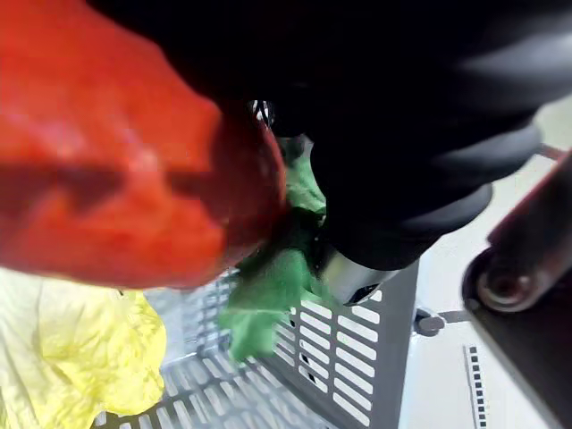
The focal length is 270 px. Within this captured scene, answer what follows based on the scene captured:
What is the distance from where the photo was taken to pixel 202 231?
7.4cm

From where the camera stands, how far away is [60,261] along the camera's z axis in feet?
0.213

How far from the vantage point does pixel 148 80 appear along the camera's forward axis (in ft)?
0.195

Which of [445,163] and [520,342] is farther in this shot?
[445,163]

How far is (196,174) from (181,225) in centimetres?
1.4

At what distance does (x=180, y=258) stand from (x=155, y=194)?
21 mm

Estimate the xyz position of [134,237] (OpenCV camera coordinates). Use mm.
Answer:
(-39, 3, 65)

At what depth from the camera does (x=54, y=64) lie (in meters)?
0.051

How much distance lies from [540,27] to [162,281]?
0.108m

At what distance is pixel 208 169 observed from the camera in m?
0.071

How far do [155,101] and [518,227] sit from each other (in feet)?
0.296

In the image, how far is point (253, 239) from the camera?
0.086 metres

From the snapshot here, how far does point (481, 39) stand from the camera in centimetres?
6.2

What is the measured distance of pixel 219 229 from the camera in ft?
0.253

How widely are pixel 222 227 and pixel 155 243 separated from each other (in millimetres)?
17

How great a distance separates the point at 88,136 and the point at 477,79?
0.295 feet

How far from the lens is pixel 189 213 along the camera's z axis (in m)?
0.071

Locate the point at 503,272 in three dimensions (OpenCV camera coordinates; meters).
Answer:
(0.047, 0.011, 0.060)

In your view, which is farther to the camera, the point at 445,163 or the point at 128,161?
the point at 445,163

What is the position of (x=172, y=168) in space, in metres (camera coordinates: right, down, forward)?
(-0.029, -0.013, 0.064)

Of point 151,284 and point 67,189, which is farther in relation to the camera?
point 151,284
